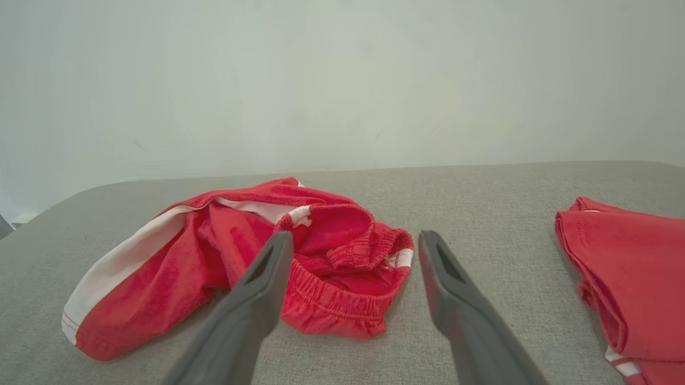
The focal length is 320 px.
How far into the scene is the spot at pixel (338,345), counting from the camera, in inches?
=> About 8.8in
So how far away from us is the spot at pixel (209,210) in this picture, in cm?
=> About 26.8cm
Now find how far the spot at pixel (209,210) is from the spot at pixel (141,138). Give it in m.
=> About 0.586m
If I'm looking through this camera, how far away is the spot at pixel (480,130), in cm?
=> About 53.4cm
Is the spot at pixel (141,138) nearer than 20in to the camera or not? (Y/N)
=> N
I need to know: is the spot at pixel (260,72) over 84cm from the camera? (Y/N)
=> N
